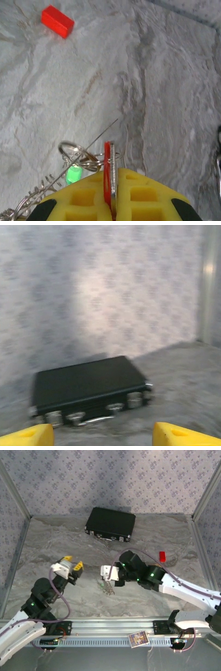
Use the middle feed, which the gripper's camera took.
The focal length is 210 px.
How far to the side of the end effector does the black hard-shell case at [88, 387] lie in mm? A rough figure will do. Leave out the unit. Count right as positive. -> -31
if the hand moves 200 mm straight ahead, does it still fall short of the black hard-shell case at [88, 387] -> Yes.
